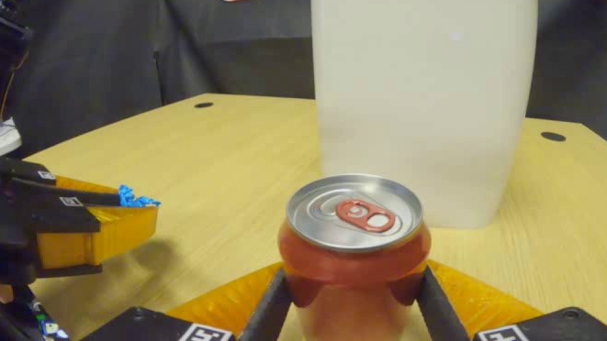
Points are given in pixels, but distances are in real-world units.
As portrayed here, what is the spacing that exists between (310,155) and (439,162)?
0.779 ft

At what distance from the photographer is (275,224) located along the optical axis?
0.29 m

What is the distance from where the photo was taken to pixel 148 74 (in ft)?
3.08

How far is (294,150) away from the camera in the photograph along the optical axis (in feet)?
1.50

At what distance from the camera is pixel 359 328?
0.384 ft

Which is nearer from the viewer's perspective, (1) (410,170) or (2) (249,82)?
(1) (410,170)

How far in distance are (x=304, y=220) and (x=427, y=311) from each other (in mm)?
72

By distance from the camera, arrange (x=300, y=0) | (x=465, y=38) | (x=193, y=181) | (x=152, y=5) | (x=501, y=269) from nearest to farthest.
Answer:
1. (x=465, y=38)
2. (x=501, y=269)
3. (x=193, y=181)
4. (x=300, y=0)
5. (x=152, y=5)

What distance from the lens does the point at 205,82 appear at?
0.94m

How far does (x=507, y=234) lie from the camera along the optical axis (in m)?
0.23

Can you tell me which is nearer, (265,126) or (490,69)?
(490,69)

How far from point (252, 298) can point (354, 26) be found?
0.696ft

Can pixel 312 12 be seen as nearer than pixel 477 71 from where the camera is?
No

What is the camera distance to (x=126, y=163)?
1.471ft

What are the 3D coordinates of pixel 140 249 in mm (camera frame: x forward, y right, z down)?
(251, -167, 94)

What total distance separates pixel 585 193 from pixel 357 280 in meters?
0.37

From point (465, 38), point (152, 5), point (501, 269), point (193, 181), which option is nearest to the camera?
point (465, 38)

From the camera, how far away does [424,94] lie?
0.20 metres

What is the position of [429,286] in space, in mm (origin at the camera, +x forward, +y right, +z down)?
(113, 53, 61)

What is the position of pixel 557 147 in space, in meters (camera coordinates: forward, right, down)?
(0.377, 0.453, -0.033)

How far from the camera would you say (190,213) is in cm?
31.5

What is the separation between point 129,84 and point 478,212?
1.11 meters

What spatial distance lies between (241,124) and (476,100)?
0.50 meters
